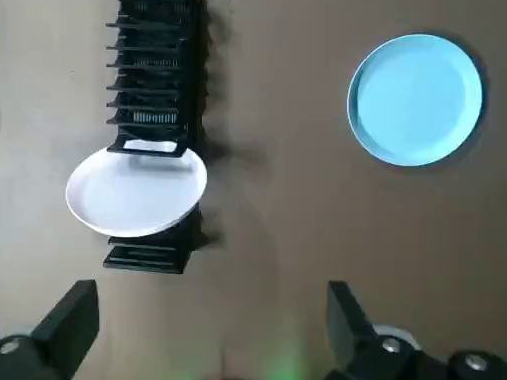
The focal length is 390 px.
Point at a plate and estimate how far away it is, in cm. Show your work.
Pixel: (413, 104)
Edge pixels: (347, 100), (482, 100)
Size in the image = 482 − 347 = 135 px
True size ≈ 18.6 cm
Depth = focal length × true size ÷ size in the image = 390 × 18.6 ÷ 135 = 53.7 cm
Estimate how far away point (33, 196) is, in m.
0.64
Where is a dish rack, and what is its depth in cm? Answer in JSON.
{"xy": [160, 46], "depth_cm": 53.8}
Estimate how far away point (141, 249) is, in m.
0.57
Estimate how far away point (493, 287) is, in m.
0.60
